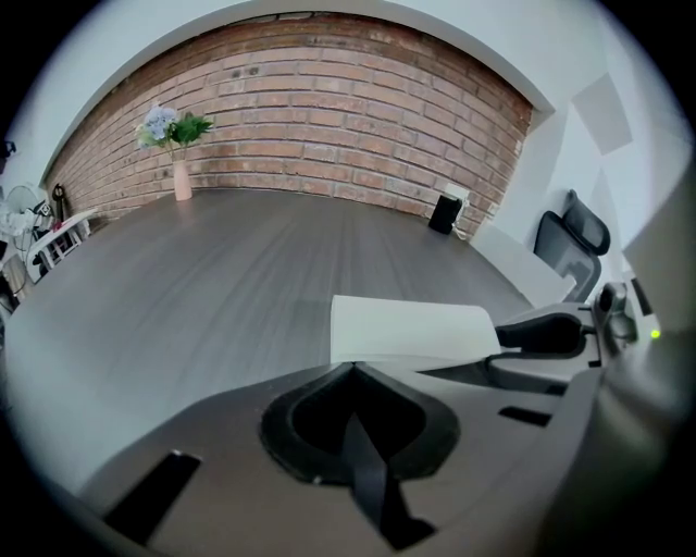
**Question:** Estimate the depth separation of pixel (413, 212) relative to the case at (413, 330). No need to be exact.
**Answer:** About 0.47 m.

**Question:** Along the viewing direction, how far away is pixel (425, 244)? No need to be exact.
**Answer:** About 0.37 m.

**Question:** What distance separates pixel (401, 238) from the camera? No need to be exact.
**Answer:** About 0.36 m.

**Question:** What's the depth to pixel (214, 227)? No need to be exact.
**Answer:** About 0.25 m.

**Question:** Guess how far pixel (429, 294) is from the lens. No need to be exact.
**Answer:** About 0.22 m.

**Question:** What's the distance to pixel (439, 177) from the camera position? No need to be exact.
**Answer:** About 0.51 m.

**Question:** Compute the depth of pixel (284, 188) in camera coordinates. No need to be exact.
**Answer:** About 0.54 m.

